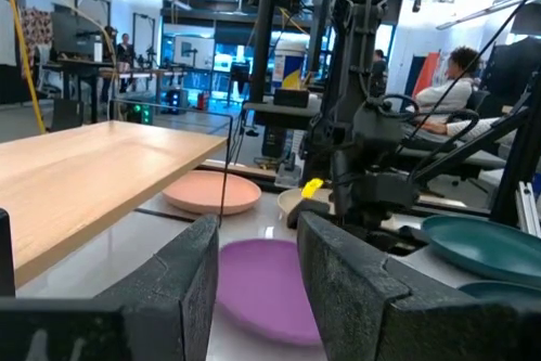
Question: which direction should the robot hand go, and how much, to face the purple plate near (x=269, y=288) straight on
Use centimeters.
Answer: right by 4, down by 22

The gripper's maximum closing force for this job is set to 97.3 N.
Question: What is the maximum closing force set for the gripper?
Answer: The maximum closing force is set to 97.3 N.

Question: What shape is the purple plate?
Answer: The purple plate is round.

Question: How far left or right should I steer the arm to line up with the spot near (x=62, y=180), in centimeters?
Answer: left by 15

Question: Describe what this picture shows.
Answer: Seen from between two dark gripper fingers, several colored plates lie on a white table beside a light wooden board and a black robot arm, with people and equipment in a workspace behind.

